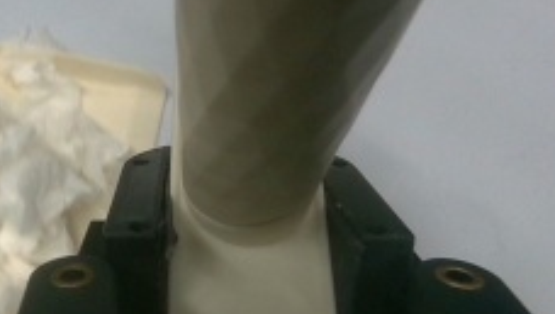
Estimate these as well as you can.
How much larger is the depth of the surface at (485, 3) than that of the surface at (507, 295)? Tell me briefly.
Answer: 24.5 centimetres, approximately.
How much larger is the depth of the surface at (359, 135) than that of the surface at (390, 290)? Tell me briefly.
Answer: 18.3 centimetres, approximately.
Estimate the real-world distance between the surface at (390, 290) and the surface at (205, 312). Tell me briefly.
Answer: 2.8 centimetres or so.
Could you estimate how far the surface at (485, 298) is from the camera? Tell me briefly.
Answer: Estimated at 7.3 centimetres.
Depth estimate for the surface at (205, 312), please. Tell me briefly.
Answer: Close to 8.0 centimetres.
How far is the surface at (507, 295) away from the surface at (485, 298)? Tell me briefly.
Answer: It's about 0.3 centimetres.
